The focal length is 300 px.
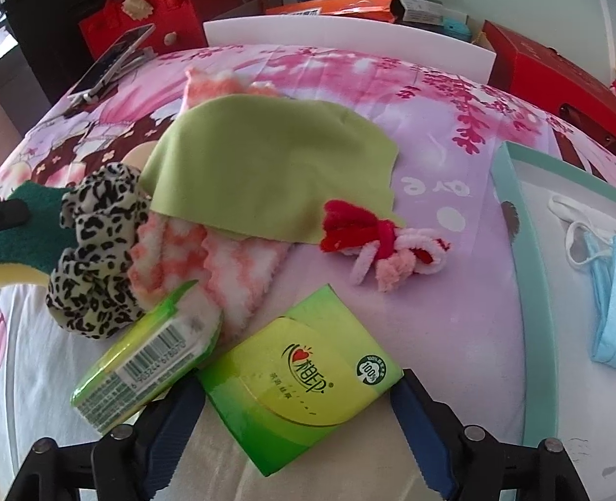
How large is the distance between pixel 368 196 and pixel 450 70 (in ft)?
0.962

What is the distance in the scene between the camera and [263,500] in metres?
0.091

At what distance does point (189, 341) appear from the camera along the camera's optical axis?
0.088 m

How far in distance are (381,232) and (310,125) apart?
0.231ft

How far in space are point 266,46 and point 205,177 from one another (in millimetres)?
312

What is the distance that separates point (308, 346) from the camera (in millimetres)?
103

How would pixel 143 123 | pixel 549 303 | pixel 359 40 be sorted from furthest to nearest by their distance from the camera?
pixel 359 40 → pixel 143 123 → pixel 549 303

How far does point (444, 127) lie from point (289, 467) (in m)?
0.252

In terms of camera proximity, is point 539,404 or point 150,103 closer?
point 539,404

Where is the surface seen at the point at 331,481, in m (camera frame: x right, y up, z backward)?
(0.011, -0.092, -0.096)

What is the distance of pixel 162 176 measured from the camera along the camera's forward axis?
0.370ft

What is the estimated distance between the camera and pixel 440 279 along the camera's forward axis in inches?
5.63

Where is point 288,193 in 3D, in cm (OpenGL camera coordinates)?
(-0.9, 2.8, -14.8)

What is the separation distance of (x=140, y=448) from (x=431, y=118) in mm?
276

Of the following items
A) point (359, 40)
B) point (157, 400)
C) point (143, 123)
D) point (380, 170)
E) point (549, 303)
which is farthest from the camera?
point (359, 40)

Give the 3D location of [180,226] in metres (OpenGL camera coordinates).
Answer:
(-0.055, 0.012, -0.124)

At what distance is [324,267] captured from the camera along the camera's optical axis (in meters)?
0.148

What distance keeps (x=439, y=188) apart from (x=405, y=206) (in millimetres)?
31

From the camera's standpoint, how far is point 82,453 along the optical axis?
5.3cm

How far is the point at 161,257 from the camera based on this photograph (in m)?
0.124

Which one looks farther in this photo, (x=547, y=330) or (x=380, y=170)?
(x=380, y=170)

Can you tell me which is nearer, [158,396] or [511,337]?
[158,396]

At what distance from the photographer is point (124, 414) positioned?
8.0cm
